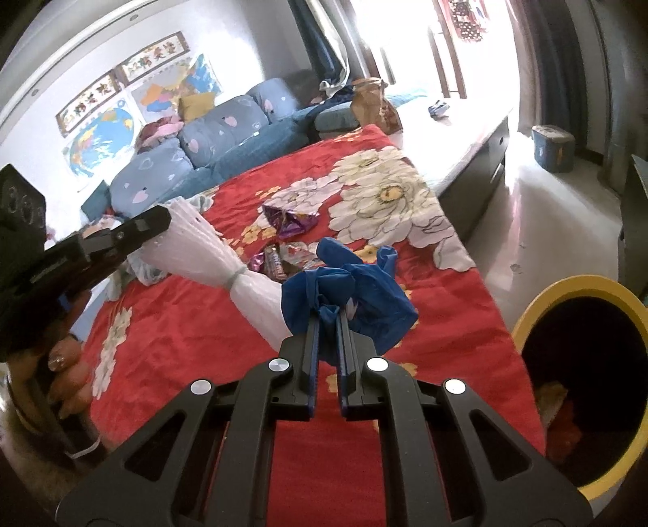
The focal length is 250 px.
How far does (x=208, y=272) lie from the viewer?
0.160 m

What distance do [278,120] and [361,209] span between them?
267.2 cm

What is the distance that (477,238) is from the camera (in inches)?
37.10

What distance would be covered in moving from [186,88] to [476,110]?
112.99 inches

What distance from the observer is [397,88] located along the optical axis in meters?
1.737

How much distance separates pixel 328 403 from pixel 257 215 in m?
0.359

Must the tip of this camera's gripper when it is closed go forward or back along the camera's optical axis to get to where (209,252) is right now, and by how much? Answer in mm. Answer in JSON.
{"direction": "forward", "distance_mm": 29}

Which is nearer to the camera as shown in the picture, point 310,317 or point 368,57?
point 310,317

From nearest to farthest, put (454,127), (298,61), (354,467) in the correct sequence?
(354,467) → (454,127) → (298,61)

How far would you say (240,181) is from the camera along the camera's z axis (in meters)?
0.669

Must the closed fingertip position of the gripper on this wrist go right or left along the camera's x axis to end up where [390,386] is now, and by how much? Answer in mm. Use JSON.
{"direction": "right", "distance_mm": 19}

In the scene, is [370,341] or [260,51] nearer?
[370,341]

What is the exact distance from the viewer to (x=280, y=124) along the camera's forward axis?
2132 millimetres

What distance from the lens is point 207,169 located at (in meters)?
1.910

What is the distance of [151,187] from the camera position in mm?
1970

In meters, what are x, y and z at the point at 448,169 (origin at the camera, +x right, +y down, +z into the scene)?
(0.360, -0.255, 0.625)

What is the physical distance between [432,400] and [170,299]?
1.330ft

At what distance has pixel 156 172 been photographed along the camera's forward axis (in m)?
1.987

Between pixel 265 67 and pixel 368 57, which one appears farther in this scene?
pixel 265 67

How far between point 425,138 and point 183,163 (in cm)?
228.6

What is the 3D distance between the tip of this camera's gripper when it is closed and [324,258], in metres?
0.041

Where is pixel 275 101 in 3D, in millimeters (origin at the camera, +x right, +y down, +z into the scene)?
(-558, -1794, 2435)

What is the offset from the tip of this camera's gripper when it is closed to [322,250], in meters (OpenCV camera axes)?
(-0.002, -0.041, 0.021)

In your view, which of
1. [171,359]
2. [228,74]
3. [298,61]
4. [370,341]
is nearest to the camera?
[370,341]

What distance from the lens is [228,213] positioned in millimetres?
516

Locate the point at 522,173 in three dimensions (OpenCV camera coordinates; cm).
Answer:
(122.7, -52.2, 111.7)

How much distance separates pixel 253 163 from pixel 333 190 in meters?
1.700
